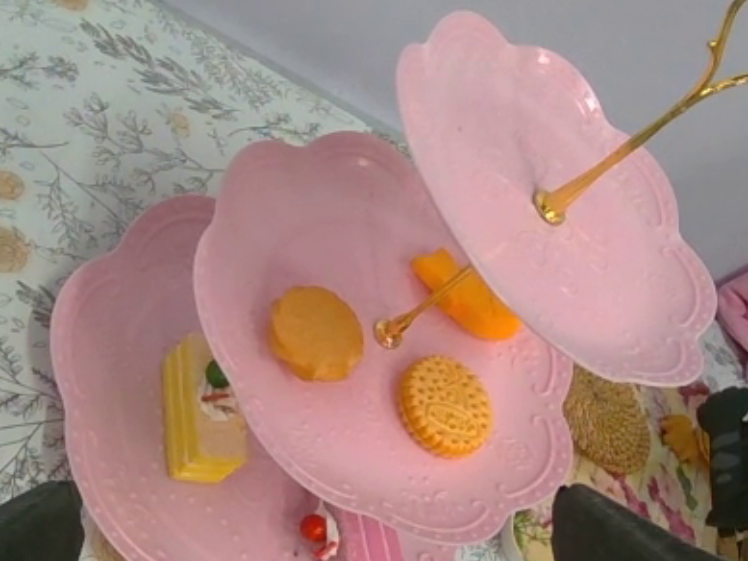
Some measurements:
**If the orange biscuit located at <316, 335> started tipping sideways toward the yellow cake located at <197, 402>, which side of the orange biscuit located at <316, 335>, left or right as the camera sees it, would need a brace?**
left

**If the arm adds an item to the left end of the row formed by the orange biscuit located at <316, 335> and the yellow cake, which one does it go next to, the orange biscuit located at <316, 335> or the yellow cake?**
the yellow cake

